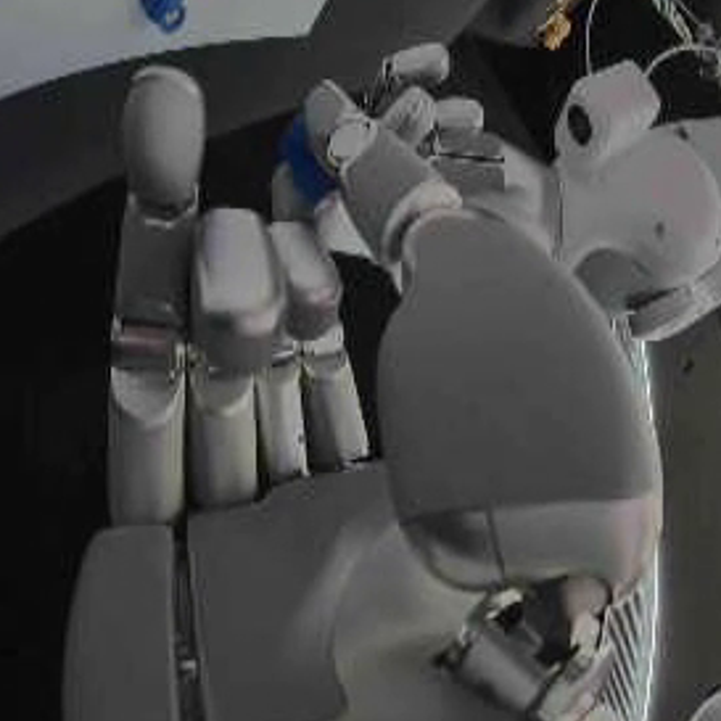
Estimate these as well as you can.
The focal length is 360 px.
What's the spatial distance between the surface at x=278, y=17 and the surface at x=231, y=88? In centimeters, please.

7.0

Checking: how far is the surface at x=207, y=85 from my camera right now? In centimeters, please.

22.5

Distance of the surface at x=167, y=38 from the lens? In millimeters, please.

155

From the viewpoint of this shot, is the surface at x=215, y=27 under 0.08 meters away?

no

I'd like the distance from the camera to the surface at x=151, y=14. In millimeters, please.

123

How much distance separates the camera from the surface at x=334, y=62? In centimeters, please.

33.7

